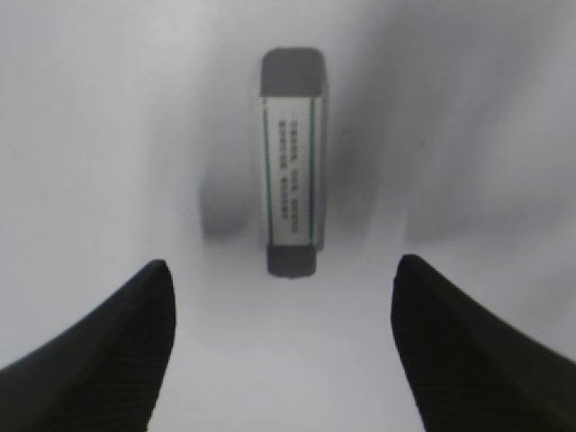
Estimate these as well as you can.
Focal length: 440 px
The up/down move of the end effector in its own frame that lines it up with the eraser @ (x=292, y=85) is 5 cm up.
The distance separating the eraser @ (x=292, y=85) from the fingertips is 6 cm.
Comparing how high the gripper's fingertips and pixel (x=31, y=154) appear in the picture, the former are lower.
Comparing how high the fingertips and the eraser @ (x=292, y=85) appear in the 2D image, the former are lower.
